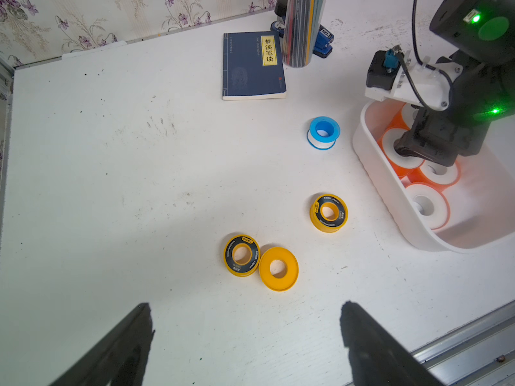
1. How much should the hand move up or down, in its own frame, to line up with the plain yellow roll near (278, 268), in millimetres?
Down: 152 millimetres
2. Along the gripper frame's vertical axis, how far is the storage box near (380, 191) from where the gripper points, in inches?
Down: 2.8 inches
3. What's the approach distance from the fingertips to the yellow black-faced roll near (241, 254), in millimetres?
187 millimetres
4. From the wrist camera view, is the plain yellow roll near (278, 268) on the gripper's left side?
No
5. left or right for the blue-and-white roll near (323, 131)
Right
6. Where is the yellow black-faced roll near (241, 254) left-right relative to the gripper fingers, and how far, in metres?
Left: 0.019 metres
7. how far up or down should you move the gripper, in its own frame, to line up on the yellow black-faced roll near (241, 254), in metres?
Down: 0.137 metres
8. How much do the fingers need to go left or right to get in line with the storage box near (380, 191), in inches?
Right: 8.1 inches
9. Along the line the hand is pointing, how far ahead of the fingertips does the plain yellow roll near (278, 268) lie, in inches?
6.9 inches
